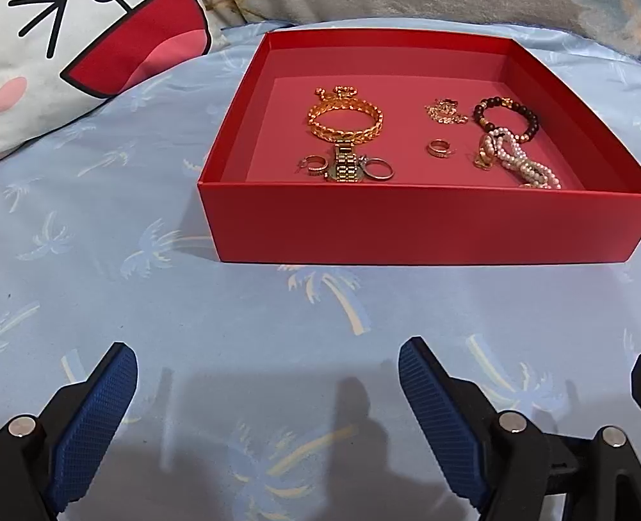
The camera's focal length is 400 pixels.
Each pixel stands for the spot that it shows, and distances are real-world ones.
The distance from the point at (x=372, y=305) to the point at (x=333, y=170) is 0.10 meters.
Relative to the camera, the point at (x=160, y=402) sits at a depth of 0.14 meters.
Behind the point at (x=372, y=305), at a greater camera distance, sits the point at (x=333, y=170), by 0.06 meters.
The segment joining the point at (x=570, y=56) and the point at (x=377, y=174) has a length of 0.32 meters.
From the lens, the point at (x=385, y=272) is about 0.19 meters away.
